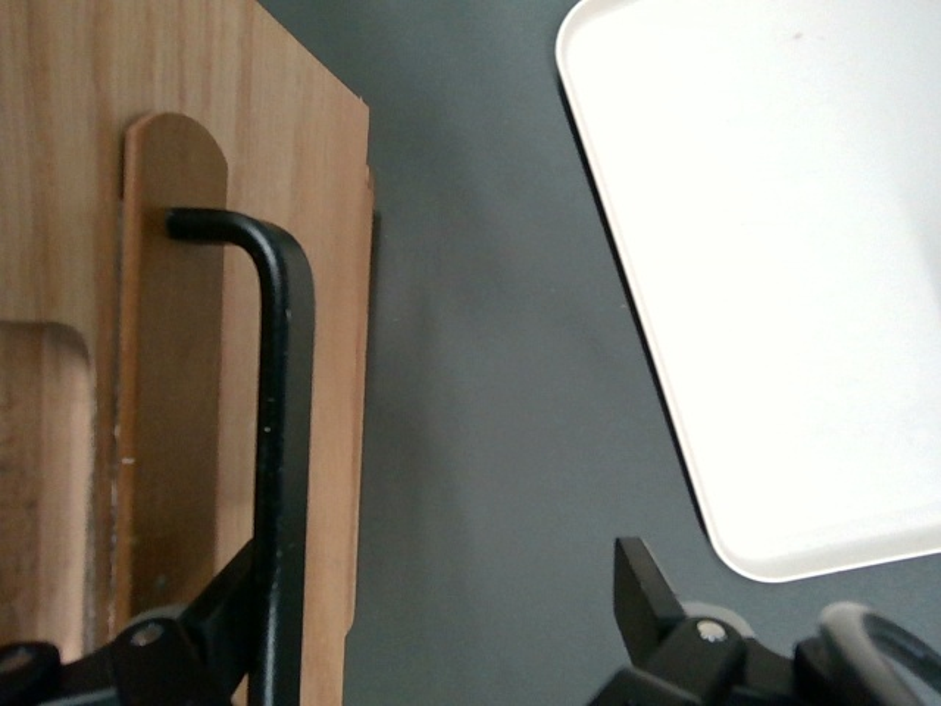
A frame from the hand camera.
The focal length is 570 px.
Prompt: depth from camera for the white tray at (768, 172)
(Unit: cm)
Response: ~34.4 centimetres

